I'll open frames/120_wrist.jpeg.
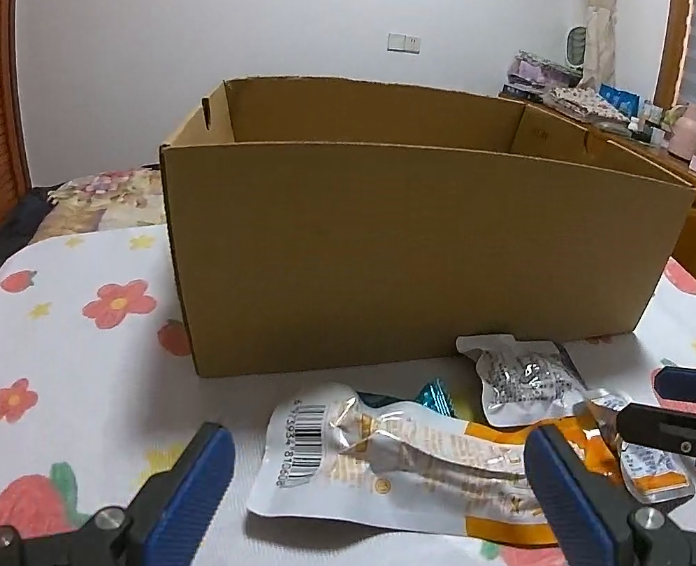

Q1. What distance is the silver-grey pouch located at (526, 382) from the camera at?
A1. Roughly 203 millimetres

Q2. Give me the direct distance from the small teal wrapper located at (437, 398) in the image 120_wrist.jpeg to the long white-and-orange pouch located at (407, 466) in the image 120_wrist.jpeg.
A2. Roughly 47 millimetres

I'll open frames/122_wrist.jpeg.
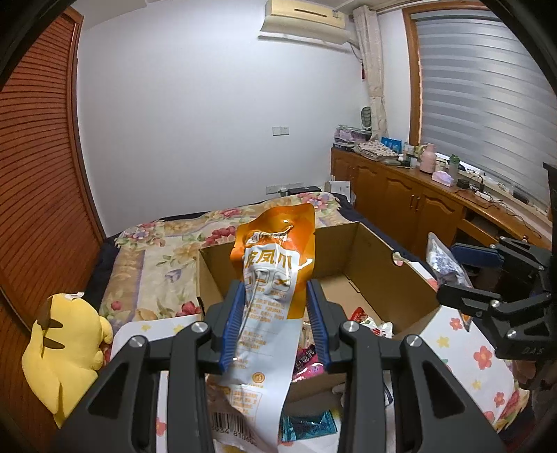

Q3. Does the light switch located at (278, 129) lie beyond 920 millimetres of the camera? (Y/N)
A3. Y

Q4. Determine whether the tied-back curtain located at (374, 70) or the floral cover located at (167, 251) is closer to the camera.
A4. The floral cover

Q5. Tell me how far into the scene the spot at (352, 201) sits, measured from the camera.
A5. Roughly 2006 millimetres

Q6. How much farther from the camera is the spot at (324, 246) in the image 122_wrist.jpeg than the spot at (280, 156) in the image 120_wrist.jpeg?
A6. 240 millimetres

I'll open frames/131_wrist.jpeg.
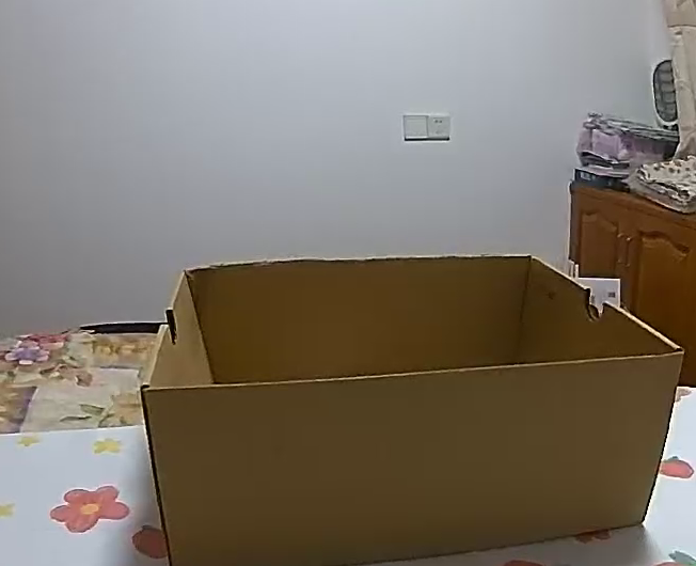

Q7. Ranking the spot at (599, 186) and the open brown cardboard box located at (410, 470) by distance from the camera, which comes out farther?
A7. The spot at (599, 186)

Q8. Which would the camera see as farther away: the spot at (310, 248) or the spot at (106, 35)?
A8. The spot at (310, 248)

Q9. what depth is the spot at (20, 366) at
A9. Roughly 1234 millimetres

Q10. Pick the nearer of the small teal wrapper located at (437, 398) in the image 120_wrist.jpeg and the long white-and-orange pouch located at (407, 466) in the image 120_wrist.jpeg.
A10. The long white-and-orange pouch

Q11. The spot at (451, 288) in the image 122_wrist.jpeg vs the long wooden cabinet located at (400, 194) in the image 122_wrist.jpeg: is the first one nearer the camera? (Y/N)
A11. Y

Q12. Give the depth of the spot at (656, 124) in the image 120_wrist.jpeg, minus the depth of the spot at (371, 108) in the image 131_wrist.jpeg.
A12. -767 millimetres

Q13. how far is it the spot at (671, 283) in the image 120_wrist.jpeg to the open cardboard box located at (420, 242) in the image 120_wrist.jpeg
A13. Roughly 334 millimetres

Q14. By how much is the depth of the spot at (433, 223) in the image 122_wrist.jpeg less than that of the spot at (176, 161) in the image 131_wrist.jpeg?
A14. 943 millimetres

